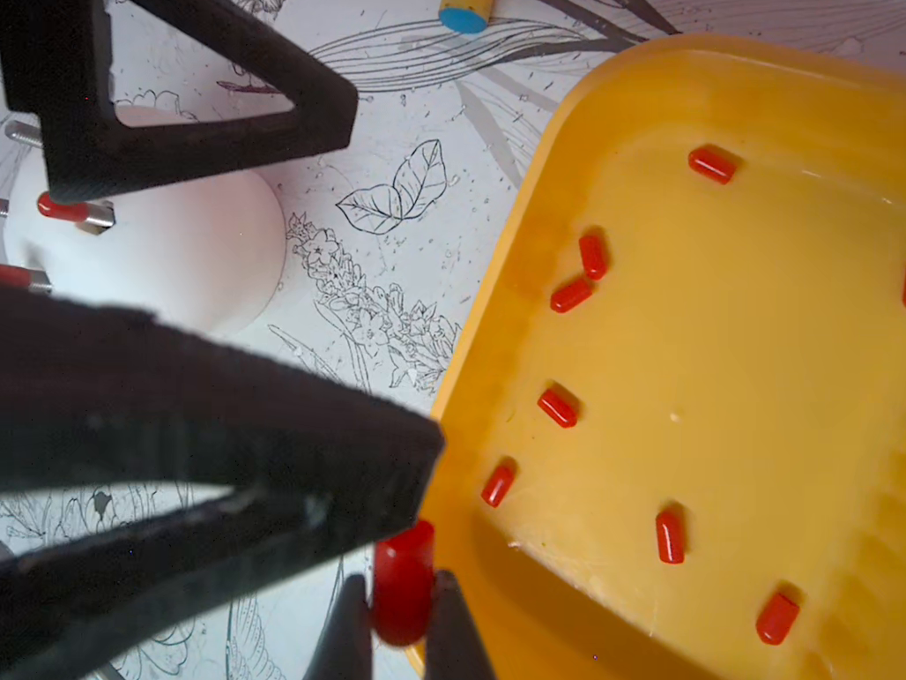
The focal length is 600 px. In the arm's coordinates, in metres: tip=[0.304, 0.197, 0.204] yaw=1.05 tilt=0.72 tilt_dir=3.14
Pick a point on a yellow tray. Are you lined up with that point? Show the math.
Yellow tray: pixel (852, 433)
Going straight down, the gripper lands at: (396, 610)
Offset right in the picture: about 0.109 m
Offset up in the picture: about 0.014 m
Picture right, in the arm's axes = (cos(yaw), sin(yaw)) = (cos(1.05), sin(1.05)) = (0.498, 0.867)
Picture up, in the arm's axes = (-sin(yaw), cos(yaw)) = (-0.867, 0.498)
Move = offset right * picture right + offset up * picture up = 0.109 * (0.498, 0.867) + 0.014 * (-0.867, 0.498) = (0.042, 0.101) m
Goal = tip + move = (0.304, 0.197) + (0.042, 0.101) = (0.346, 0.298) m
Distance to move = sqrt(0.042^2 + 0.101^2) = 0.109 m
Lined up (within 0.02 m)? 0.109 >= 0.02, so no
